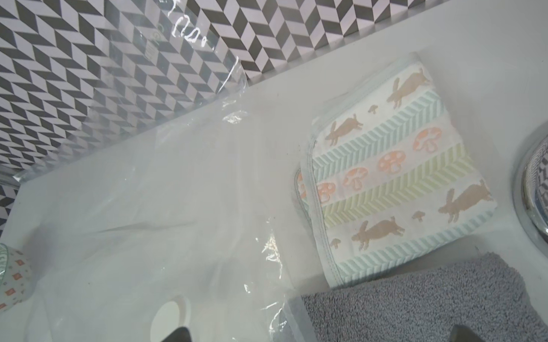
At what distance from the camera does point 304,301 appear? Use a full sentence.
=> Measured from the camera, point 304,301 is 9 inches away.
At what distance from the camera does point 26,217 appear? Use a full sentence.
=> Measured from the camera, point 26,217 is 23 inches away.
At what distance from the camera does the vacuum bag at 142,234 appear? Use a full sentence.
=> Measured from the camera, the vacuum bag at 142,234 is 16 inches away.
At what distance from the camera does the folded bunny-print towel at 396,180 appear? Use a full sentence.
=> Measured from the camera, the folded bunny-print towel at 396,180 is 10 inches away.
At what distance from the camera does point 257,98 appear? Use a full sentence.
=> Measured from the camera, point 257,98 is 17 inches away.
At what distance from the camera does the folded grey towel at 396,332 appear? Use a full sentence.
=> Measured from the camera, the folded grey towel at 396,332 is 7 inches away.
